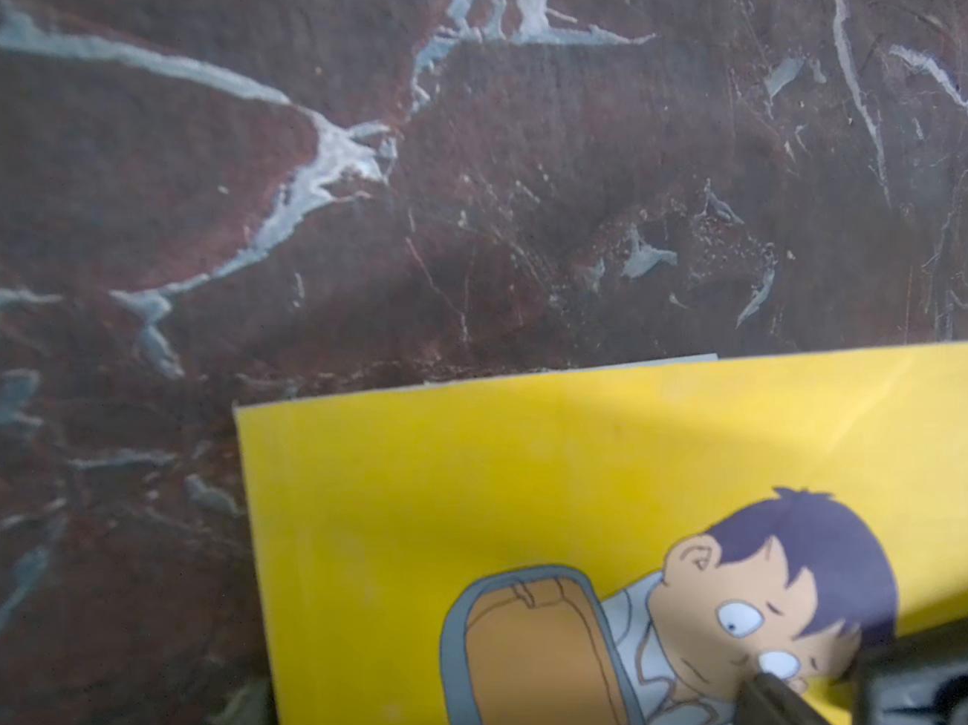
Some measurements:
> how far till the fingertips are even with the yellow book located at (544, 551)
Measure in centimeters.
0.6
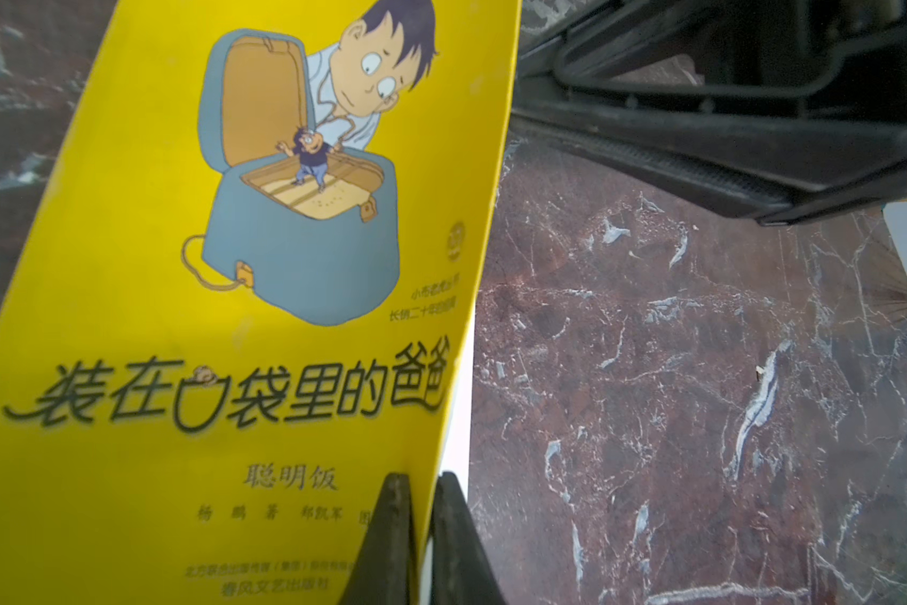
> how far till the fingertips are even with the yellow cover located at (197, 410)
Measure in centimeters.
1.5
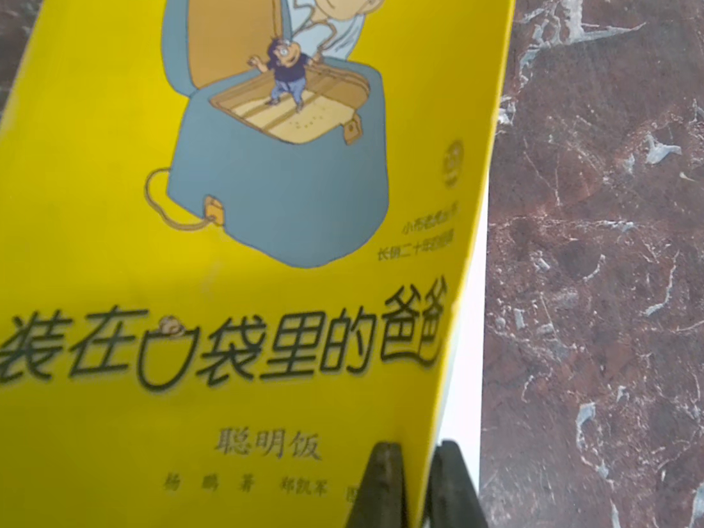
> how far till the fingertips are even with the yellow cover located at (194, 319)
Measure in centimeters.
2.4
